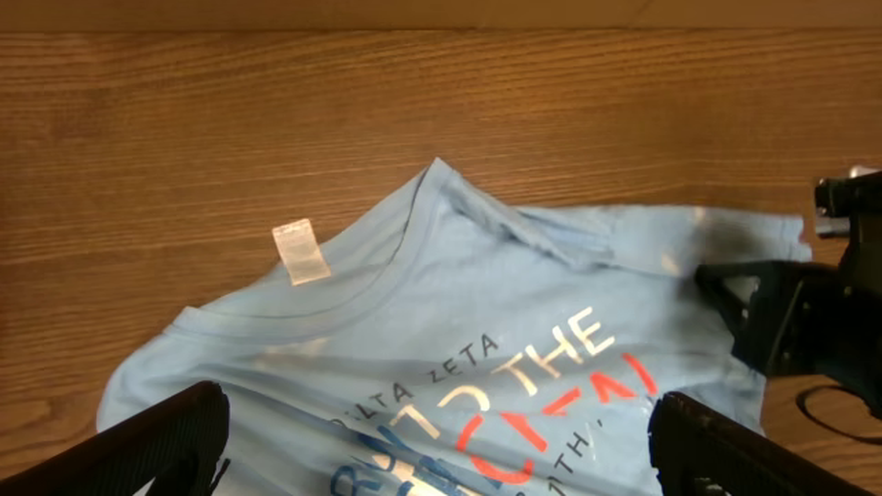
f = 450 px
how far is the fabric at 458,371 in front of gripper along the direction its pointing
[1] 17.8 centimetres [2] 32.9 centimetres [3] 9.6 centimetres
[1]
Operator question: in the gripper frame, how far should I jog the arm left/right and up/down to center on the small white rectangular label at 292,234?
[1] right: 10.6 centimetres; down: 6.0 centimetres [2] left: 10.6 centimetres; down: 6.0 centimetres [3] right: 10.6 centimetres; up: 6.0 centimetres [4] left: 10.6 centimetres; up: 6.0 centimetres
[2]
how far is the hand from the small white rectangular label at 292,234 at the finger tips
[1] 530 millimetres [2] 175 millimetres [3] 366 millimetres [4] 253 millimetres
[4]
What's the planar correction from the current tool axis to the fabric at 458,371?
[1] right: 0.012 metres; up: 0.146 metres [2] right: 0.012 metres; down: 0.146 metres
[2]
